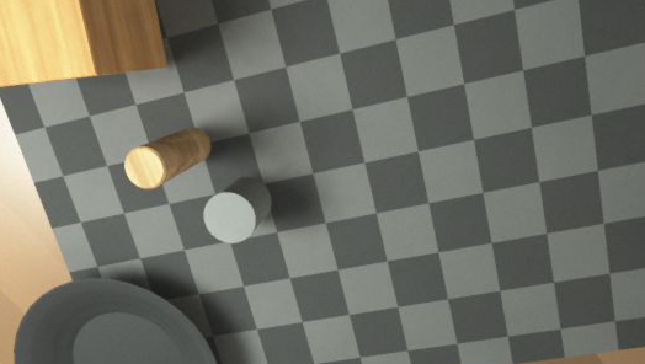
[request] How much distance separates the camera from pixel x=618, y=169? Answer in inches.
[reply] Roughly 12 in from the viewpoint.
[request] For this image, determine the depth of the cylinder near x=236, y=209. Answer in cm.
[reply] Around 30 cm.
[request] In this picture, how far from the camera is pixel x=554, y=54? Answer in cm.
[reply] Maybe 29 cm.
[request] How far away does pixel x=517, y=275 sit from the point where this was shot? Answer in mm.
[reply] I'd say 318 mm.
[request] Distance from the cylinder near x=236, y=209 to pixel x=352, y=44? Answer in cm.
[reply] Close to 11 cm.
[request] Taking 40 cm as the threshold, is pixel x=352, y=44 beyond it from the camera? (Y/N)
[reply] N
